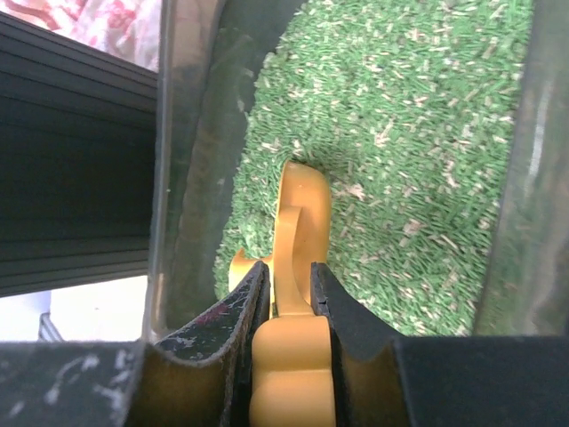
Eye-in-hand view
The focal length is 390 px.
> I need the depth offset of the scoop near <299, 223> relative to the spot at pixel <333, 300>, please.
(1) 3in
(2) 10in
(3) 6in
1
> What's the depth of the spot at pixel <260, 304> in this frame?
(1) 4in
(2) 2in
1
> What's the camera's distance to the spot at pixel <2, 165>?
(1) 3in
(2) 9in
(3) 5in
2
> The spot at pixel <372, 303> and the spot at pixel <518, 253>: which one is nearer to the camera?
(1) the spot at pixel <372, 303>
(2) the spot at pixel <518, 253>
2
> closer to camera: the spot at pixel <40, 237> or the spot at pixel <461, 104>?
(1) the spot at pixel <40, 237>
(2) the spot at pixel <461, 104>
2
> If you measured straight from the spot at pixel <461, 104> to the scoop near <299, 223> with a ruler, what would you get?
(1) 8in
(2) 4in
2
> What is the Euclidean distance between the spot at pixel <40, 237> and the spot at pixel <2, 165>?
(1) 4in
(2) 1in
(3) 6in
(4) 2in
4
